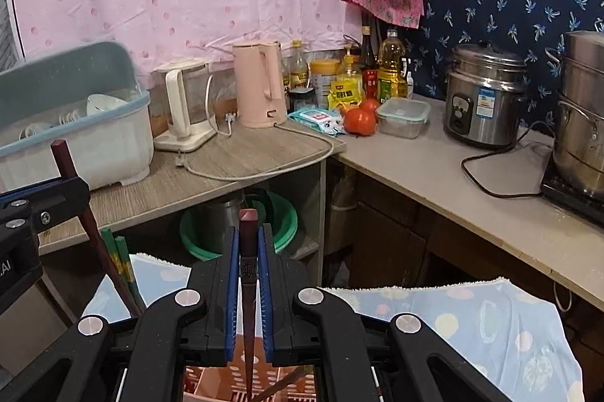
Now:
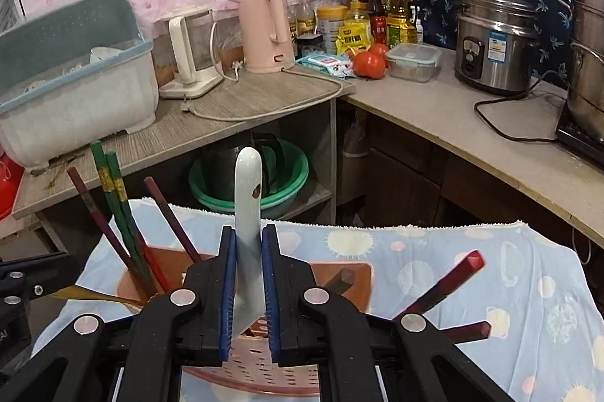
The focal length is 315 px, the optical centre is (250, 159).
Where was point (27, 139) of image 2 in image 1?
[23, 184]
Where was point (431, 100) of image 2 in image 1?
[419, 158]
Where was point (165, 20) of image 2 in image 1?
[162, 71]
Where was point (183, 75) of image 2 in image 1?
[177, 128]
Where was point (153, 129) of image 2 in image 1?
[148, 183]
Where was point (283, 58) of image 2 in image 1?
[276, 113]
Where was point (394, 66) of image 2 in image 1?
[385, 123]
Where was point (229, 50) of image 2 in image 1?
[223, 101]
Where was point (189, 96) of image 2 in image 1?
[183, 150]
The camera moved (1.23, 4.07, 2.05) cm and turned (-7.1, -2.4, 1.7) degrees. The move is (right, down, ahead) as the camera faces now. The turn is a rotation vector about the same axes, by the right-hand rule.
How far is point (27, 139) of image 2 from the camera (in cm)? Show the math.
Match in image 1: (23, 184)
Lens distortion: too large to triangulate
Depth by eye ~ 53.2 cm
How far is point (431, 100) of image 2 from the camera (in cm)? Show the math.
Match in image 1: (419, 158)
Lens distortion: too large to triangulate
Depth by eye ~ 65.3 cm
